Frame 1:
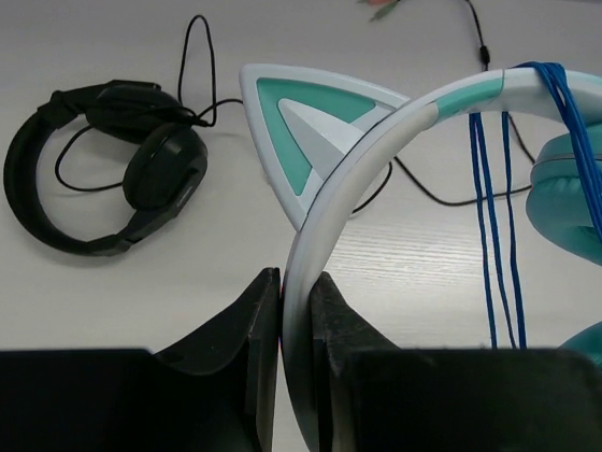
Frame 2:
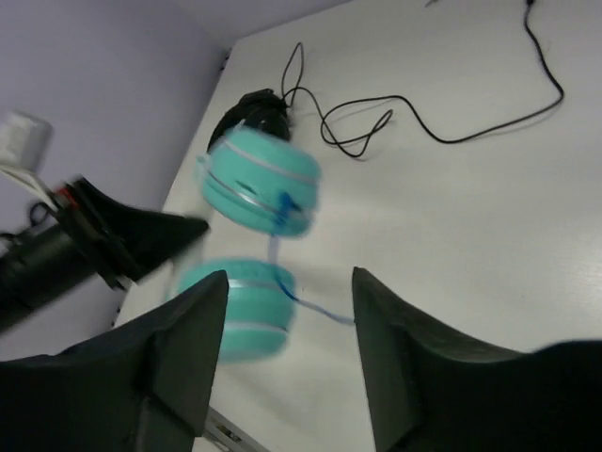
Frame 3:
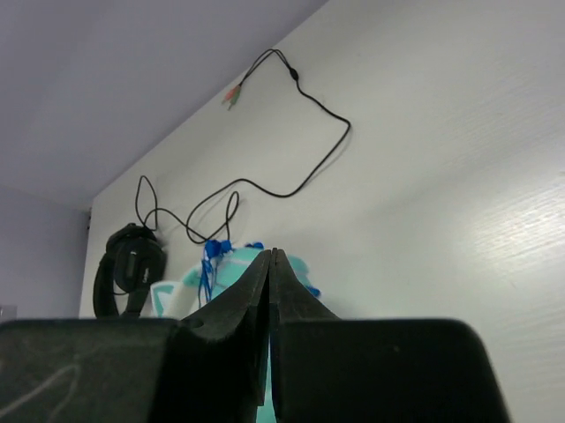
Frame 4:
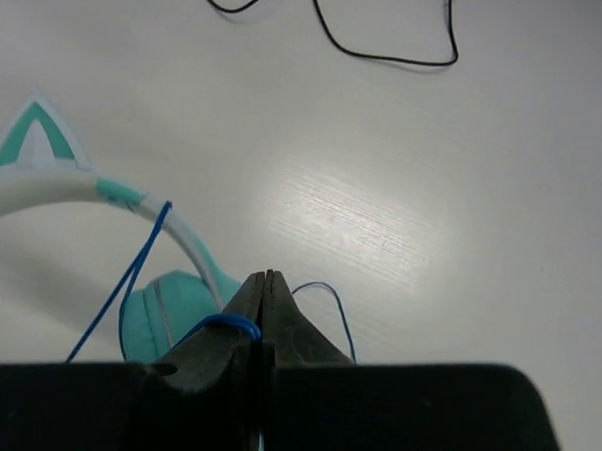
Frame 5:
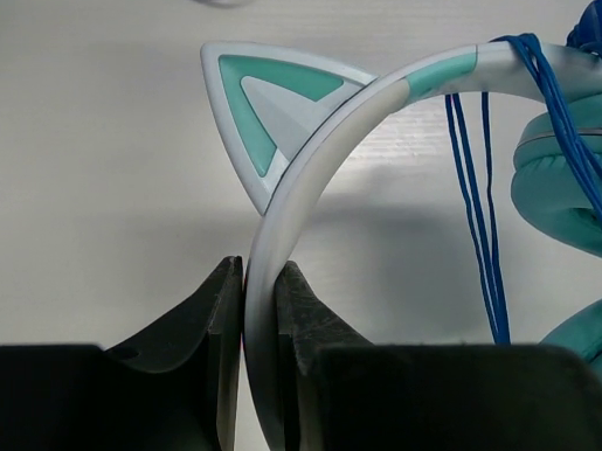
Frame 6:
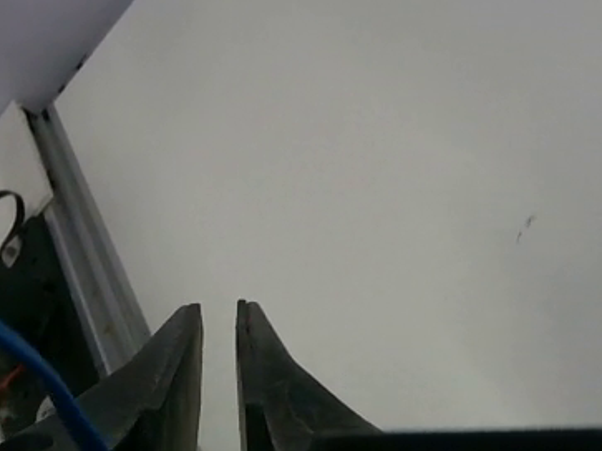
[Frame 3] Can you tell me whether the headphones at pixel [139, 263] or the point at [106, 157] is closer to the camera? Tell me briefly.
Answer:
Should be the headphones at pixel [139, 263].
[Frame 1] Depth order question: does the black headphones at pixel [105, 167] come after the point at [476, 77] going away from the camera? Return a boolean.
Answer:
true
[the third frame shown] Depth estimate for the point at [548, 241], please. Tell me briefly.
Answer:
I'd say 0.271 meters.
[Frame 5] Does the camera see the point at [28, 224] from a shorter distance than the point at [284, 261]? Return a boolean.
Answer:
false
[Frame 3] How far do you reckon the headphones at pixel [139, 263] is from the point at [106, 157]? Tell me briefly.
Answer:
Around 0.334 meters, point to point.
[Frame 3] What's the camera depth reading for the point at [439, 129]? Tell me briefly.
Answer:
Somewhere near 0.358 meters.
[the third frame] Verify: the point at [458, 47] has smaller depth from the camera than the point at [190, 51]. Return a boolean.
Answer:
true
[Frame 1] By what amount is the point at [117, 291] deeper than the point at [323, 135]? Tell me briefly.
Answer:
Something like 0.268 meters.
